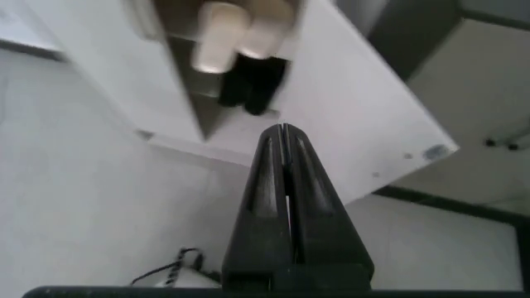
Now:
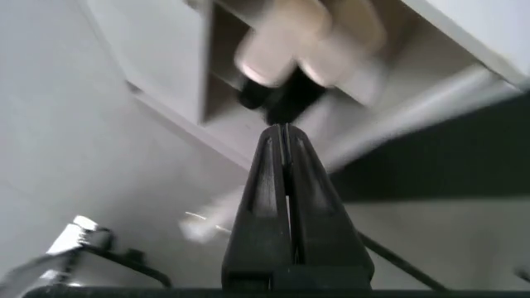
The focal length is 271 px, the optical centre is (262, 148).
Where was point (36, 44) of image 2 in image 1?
[68, 123]
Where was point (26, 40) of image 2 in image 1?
[61, 124]
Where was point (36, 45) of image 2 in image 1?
[68, 124]
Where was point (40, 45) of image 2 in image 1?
[72, 123]
